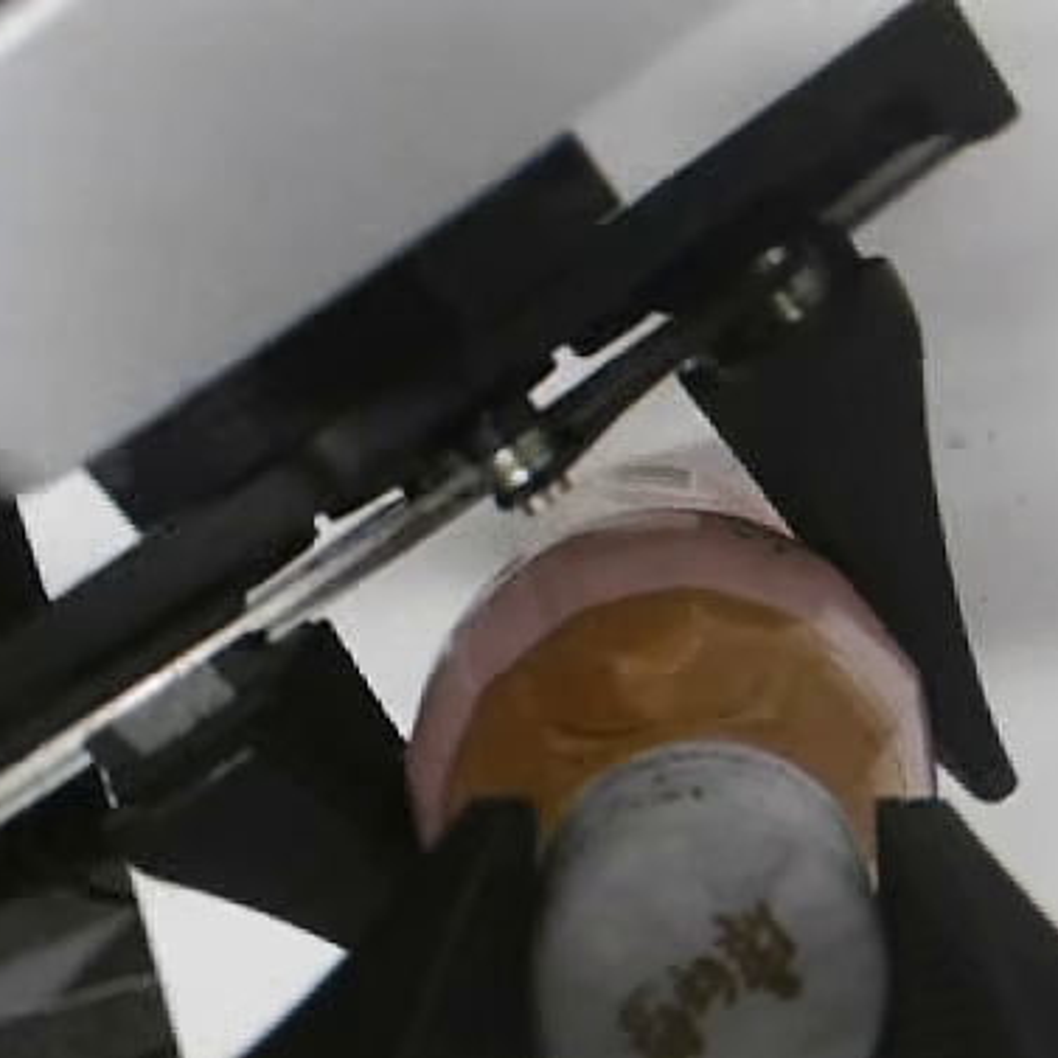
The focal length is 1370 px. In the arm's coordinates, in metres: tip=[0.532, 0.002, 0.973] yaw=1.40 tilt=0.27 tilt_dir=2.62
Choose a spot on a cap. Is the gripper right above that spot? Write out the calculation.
Cap: pixel (711, 958)
Where the gripper would land: (712, 909)
Error right in the image ≈ -0.001 m
Error up in the image ≈ 0.003 m
Image right, in the arm's axes = (cos(yaw), sin(yaw)) = (cos(1.40), sin(1.40)) = (0.170, 0.985)
Image up, in the arm's axes = (-sin(yaw), cos(yaw)) = (-0.985, 0.170)
Move = error right × image right + error up × image up = -0.001 × (0.170, 0.985) + 0.003 × (-0.985, 0.170) = (-0.003, 0.000) m
Target = tip + move = (0.532, 0.002) + (-0.003, 0.000) = (0.529, 0.002) m
Length of the move = √((-0.003)² + 0.000²) = 0.003 m
Lined up (within 0.02 m)? 0.003 < 0.02, so yes
